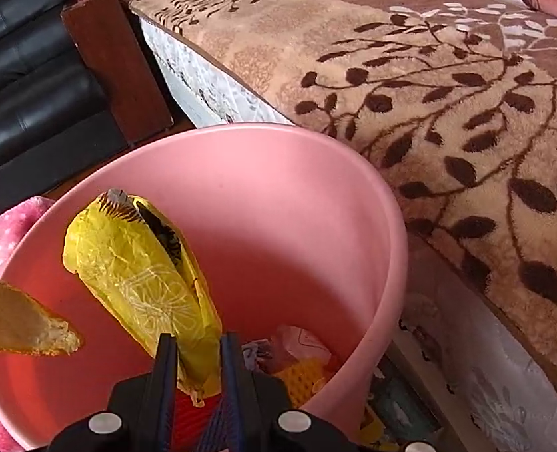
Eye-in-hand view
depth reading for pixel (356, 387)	5in
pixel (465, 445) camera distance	12in
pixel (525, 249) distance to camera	7in
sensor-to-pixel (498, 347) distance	9in
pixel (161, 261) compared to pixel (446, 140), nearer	pixel (161, 261)
